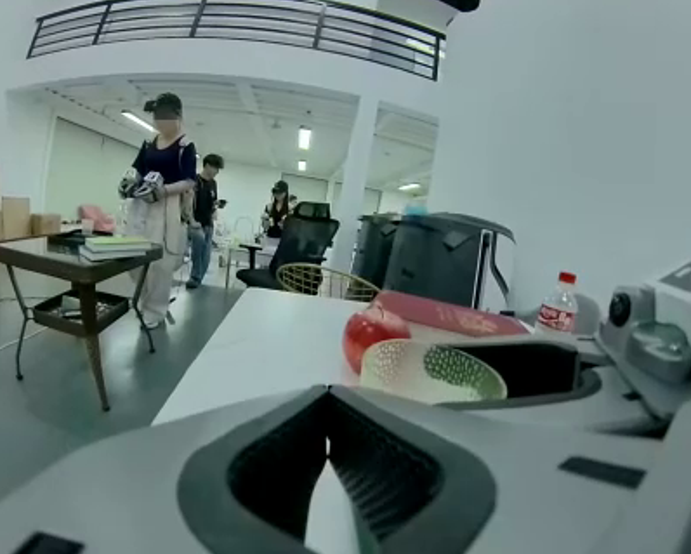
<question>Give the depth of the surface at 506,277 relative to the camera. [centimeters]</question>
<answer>141.6 centimeters.</answer>
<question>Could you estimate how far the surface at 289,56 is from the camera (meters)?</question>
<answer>2.257 meters.</answer>
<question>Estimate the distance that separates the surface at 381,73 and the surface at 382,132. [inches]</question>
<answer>46.5 inches.</answer>
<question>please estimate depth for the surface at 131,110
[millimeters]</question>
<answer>3147 millimeters.</answer>
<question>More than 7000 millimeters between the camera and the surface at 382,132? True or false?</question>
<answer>False.</answer>
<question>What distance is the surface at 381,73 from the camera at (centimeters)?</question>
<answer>245.4 centimeters.</answer>
